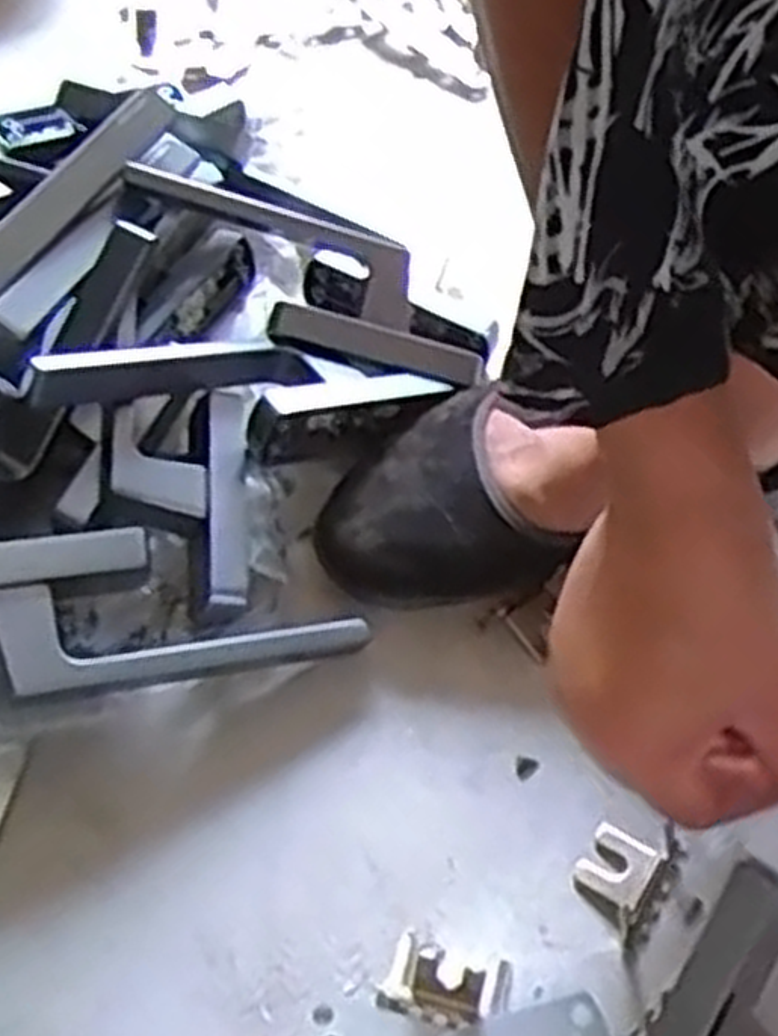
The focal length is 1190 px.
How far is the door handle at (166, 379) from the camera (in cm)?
50.7
